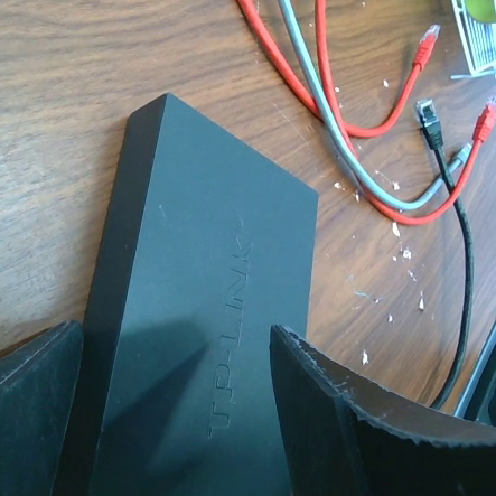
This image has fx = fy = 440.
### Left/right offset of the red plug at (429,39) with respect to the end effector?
It's 20.6 centimetres right.

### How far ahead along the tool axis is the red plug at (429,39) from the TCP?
30.3 centimetres or so.

